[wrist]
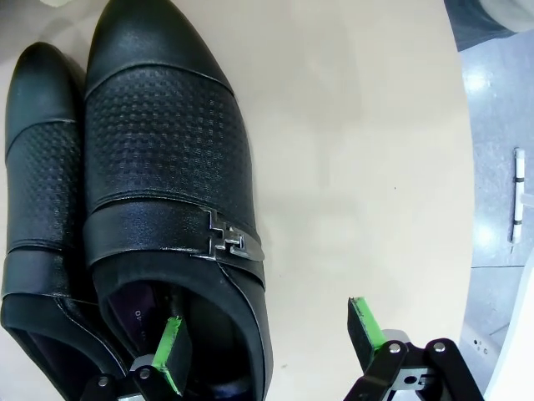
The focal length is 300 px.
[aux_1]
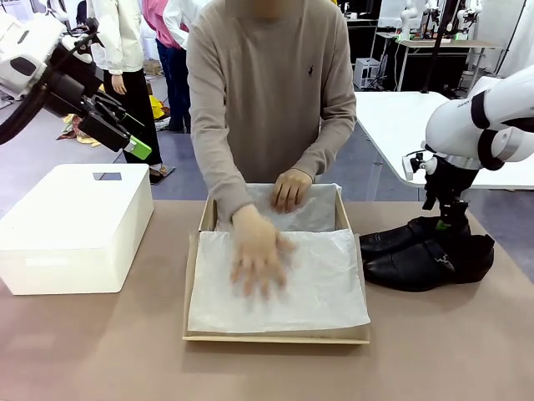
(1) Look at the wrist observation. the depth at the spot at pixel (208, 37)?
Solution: The camera sees the spot at pixel (208, 37) at a depth of 17.7cm.
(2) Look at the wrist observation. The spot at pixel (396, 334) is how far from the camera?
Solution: The estimated depth of the spot at pixel (396, 334) from the camera is 10.4cm.
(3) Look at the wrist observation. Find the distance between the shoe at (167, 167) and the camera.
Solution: The distance from the camera to the shoe at (167, 167) is 12.9cm.
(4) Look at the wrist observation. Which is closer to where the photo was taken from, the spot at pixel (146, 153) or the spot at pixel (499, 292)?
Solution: Comparing the spot at pixel (146, 153) with the spot at pixel (499, 292), the nearer to the camera is the spot at pixel (146, 153).
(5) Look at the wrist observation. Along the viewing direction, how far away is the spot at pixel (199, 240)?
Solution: The depth of the spot at pixel (199, 240) is 11.7cm.
